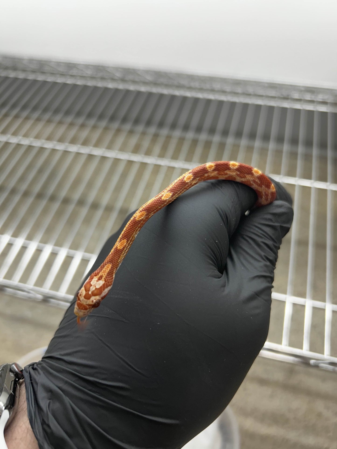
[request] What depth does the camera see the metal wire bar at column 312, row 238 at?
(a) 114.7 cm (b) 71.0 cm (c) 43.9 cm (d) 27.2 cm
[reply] b
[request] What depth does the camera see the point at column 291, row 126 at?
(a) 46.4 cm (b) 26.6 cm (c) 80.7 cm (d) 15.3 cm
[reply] c
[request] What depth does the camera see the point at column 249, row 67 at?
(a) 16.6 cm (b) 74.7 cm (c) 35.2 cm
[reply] b
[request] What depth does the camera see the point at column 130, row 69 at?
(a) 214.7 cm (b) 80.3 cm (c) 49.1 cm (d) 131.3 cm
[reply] b
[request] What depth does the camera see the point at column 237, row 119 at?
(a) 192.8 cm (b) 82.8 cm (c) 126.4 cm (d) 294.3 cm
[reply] b
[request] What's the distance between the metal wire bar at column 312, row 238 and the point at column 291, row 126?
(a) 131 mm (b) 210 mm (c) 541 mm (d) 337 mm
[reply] b
